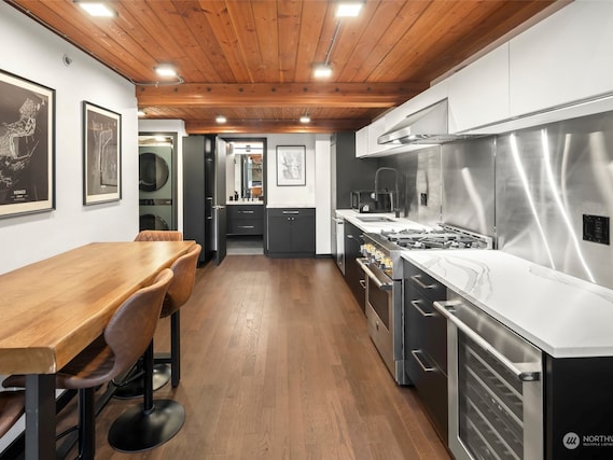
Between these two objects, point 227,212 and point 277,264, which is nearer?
point 277,264

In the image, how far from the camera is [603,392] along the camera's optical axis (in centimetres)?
124

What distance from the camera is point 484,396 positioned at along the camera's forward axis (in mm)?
1663

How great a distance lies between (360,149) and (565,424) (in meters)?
5.30

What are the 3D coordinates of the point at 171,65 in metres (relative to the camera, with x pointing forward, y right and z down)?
(3.67, -1.20, -1.46)

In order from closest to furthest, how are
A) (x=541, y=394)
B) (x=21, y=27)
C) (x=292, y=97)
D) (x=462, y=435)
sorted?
(x=541, y=394) < (x=462, y=435) < (x=21, y=27) < (x=292, y=97)

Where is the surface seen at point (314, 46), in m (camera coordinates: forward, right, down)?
(3.22, 0.06, -1.42)

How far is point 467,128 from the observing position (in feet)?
8.23

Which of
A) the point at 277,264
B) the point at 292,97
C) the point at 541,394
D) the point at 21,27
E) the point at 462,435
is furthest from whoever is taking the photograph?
the point at 277,264

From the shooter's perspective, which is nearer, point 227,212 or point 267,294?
point 267,294

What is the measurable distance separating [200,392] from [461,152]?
2653mm

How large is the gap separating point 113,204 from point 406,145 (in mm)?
2767

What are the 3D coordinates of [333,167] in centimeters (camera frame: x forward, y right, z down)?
(737, 47, -111)

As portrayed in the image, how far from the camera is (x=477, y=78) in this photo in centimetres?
233

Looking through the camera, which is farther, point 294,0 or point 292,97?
point 292,97

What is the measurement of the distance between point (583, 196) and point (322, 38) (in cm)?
201

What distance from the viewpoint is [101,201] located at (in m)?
3.34

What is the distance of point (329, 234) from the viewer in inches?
308

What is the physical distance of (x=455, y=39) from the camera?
3.01 metres

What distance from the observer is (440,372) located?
2.14m

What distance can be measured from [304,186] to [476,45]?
17.4 feet

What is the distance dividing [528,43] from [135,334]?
6.81 feet

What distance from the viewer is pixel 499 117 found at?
2.11m
